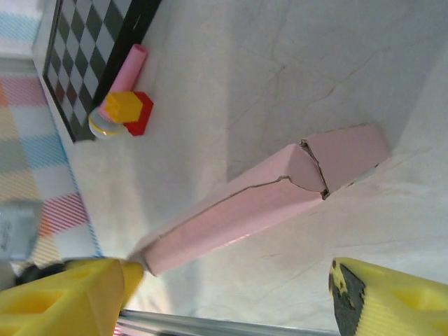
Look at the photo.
Is the part of the pink paper box at (295,180) lost if only the right half of the frame is kept?
a) no
b) yes
a
In a selfie-style mirrored version of this photo, is the pink tube at (128,73) on the right side?
a) yes
b) no
a
If a hand at the photo's centre reaches for the pink tube at (128,73), does it go left or right?
a) left
b) right
a
